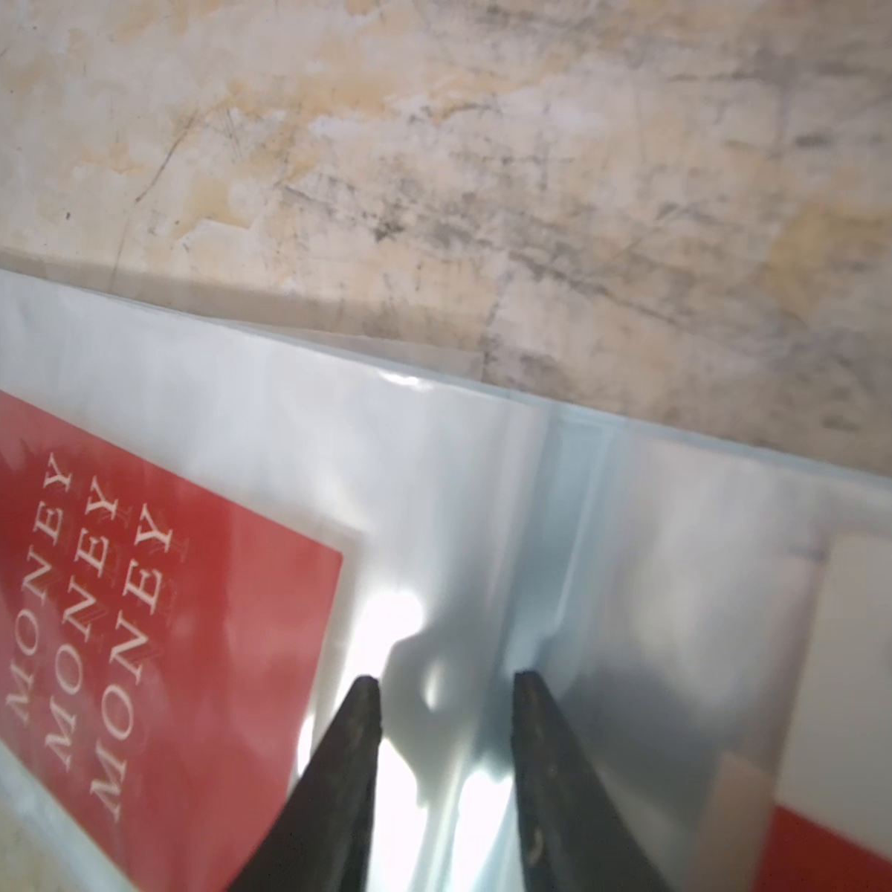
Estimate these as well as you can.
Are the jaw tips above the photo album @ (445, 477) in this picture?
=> no
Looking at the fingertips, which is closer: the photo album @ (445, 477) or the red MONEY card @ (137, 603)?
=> photo album
